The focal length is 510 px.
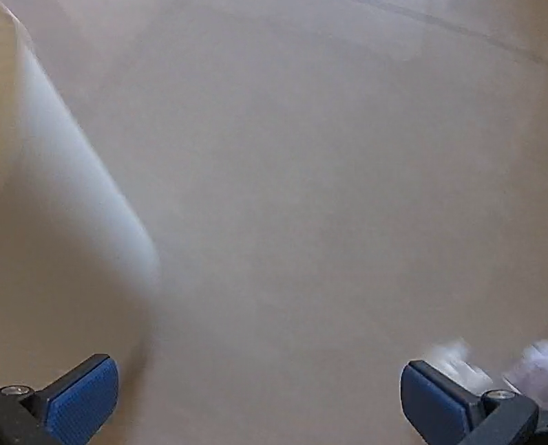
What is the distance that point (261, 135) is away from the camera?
1.625ft

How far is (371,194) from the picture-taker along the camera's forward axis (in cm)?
45.1

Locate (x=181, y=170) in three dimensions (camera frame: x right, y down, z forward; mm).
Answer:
(-89, -51, 487)

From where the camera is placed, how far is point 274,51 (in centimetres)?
54.7

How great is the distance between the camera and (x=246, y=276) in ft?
1.414

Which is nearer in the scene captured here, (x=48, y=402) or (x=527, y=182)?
(x=48, y=402)

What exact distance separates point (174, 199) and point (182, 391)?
0.586 feet

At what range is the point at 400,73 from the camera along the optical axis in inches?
20.15

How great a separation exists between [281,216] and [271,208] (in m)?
0.013

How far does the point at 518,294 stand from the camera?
0.392m

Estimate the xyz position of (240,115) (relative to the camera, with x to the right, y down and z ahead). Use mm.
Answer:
(-33, -109, 509)

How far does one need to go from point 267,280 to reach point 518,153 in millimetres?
271

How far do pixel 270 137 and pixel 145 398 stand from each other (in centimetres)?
26.9

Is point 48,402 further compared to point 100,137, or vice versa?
point 100,137

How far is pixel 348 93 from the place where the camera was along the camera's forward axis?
1.662ft

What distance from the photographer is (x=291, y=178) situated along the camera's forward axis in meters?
0.468

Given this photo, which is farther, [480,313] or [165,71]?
[165,71]

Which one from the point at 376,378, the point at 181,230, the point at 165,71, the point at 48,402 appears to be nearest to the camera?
the point at 48,402

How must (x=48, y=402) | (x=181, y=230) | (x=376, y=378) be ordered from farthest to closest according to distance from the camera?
(x=181, y=230), (x=376, y=378), (x=48, y=402)

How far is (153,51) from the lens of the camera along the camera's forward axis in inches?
22.54

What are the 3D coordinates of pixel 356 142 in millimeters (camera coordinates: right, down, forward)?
(79, -76, 478)

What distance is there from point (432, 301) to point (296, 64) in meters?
0.290

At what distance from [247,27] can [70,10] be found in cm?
27.9
